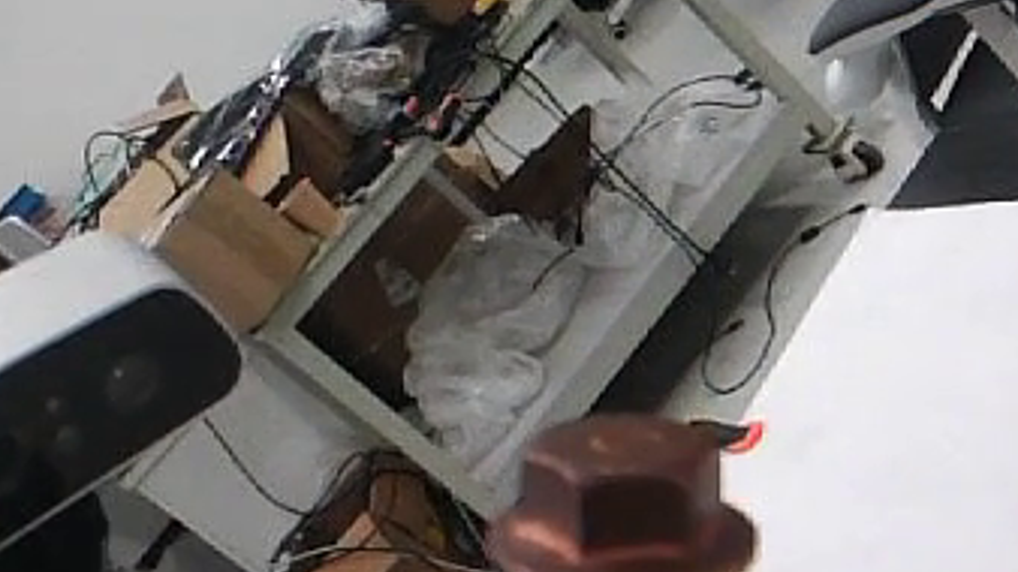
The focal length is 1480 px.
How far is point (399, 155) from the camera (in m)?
2.362
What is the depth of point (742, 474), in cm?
77.3
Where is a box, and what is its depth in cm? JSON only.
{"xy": [227, 245], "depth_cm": 226.1}
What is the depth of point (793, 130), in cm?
281.9
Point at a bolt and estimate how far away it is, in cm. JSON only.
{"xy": [615, 516], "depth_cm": 10.2}
